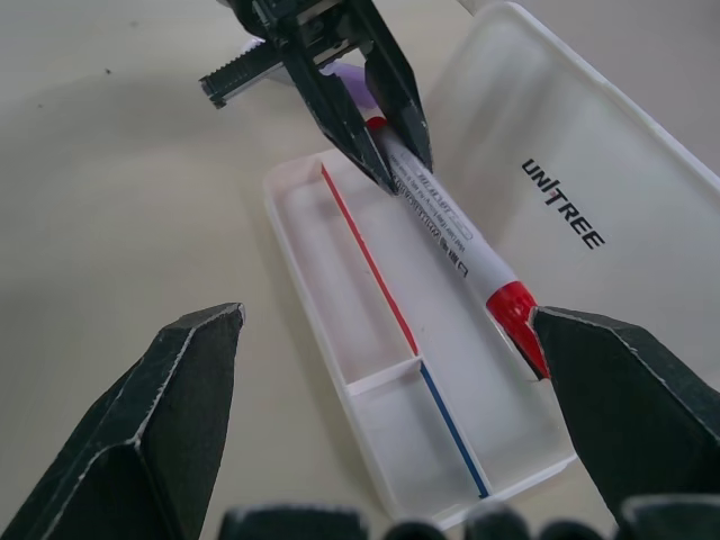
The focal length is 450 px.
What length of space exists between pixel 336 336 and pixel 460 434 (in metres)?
0.07

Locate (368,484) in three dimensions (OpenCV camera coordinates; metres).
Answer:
(0.005, 0.088, 0.182)

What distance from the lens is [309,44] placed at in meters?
0.19

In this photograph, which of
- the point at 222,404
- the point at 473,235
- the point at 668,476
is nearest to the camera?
the point at 668,476

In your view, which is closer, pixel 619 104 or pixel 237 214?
pixel 619 104

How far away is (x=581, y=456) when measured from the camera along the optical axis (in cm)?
8.5

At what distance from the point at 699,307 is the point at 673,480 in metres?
0.12

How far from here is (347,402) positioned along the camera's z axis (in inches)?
7.78

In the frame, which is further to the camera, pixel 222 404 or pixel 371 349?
pixel 371 349

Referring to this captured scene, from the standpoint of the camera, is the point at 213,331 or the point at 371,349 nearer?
the point at 213,331

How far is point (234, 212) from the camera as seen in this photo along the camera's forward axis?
25.6 centimetres

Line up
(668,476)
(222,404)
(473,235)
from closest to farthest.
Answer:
(668,476)
(222,404)
(473,235)

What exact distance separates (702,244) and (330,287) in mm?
154

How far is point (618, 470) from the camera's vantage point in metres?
0.07

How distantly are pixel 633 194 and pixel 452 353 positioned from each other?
3.92 inches

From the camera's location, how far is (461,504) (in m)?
0.18

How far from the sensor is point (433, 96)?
0.25m

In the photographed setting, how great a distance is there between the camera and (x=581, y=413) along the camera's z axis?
3.33 inches

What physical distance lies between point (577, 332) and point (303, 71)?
0.14 meters

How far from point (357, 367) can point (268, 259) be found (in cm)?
7.6

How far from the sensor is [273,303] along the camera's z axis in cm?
22.5

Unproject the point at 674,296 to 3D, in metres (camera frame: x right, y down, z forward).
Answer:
(0.116, 0.010, 0.162)

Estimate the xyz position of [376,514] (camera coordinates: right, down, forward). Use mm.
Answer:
(8, 98, 177)
